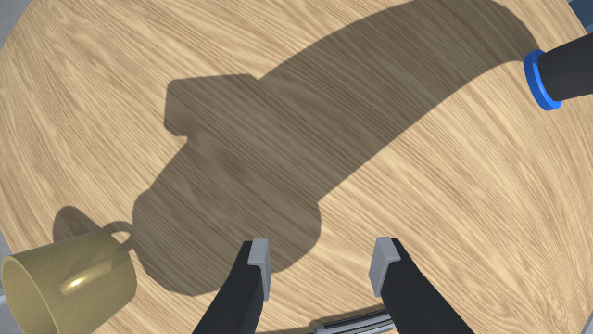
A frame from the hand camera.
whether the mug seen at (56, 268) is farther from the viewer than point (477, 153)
Nope
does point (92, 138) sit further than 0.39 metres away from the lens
Nope
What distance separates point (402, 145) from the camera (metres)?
About 0.207 metres
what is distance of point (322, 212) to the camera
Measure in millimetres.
About 202 millimetres
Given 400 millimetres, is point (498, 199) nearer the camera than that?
Yep
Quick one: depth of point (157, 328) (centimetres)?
About 19.1 centimetres
